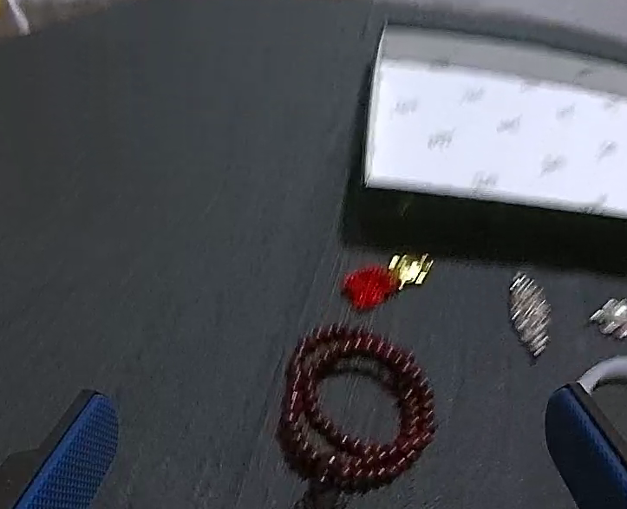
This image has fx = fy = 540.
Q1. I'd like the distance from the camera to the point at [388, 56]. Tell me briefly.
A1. It's roughly 40.6 centimetres from the lens.

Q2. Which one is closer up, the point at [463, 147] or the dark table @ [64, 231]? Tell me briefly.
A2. The dark table @ [64, 231].

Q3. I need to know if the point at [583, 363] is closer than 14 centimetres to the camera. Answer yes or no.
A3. no

